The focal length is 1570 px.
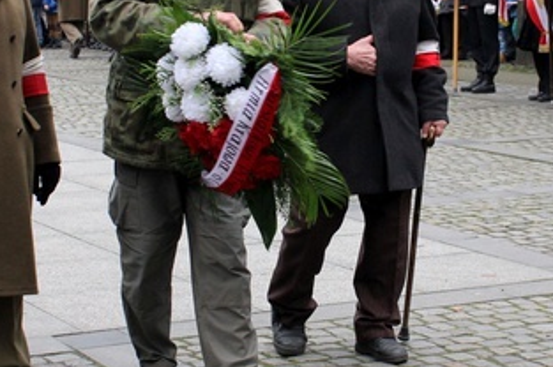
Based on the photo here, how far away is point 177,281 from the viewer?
26.7 feet

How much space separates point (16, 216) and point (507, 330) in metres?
2.49

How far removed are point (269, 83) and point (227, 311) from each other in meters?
0.96

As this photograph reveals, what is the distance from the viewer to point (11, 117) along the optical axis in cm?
563

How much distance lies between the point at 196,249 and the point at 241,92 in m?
0.82

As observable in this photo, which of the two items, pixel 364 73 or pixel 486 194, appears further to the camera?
pixel 486 194

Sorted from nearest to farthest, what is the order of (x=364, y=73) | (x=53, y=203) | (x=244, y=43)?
(x=244, y=43) → (x=364, y=73) → (x=53, y=203)

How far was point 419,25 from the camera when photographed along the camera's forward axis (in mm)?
6694

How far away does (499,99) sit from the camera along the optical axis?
60.5ft

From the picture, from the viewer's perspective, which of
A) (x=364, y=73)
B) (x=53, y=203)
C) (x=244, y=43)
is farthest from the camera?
(x=53, y=203)

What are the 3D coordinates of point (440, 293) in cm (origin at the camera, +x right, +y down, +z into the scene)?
(82, 55, 788)

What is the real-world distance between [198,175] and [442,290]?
2.64 m

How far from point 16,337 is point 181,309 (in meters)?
1.77

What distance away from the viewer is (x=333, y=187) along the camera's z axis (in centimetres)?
540

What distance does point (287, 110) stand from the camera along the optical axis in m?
5.22

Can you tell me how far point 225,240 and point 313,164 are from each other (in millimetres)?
558

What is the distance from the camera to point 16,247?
5609 mm

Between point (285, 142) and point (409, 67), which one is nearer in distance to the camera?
point (285, 142)

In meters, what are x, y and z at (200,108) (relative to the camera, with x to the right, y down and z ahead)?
(-0.25, -0.24, 5.14)

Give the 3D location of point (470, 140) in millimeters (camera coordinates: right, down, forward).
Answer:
(1781, -397, 14391)

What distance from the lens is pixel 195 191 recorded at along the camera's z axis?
573cm

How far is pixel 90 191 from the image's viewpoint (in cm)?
1122

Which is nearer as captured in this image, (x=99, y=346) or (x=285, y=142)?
(x=285, y=142)
